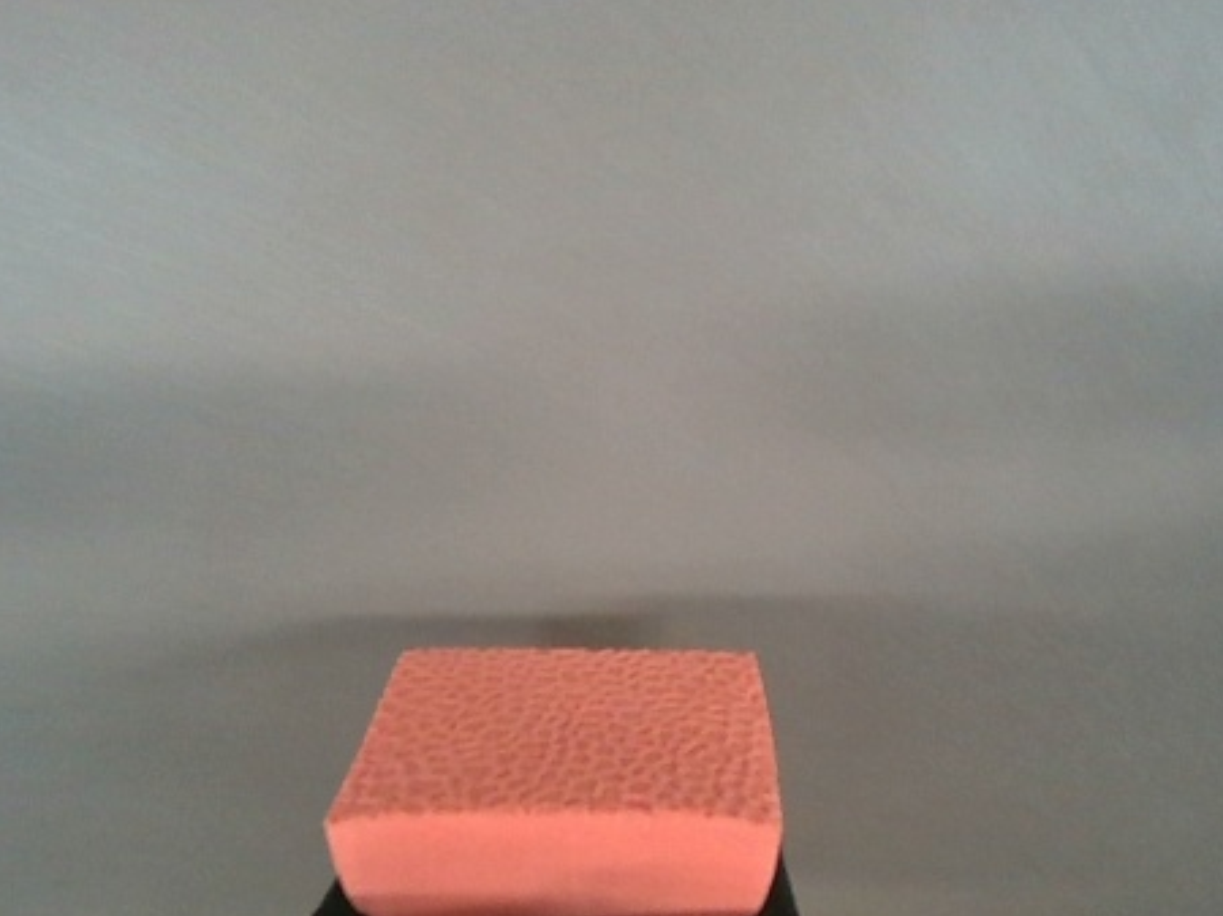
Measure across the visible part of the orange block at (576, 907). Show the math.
True size ≈ 5.1 cm
Edges: (360, 907), (759, 907)
Size in the image = 759 - 360 = 399 px
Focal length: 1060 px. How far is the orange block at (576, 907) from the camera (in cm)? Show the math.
Distance = focal length · true size / size in the image = 1060 · 5.1 / 399 = 13.5 cm
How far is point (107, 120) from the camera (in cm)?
20.2
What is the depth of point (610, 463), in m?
0.22
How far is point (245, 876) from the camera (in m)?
0.24
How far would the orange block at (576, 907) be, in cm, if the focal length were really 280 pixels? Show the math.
Distance = focal length · true size / size in the image = 280 · 5.1 / 399 = 3.6 cm
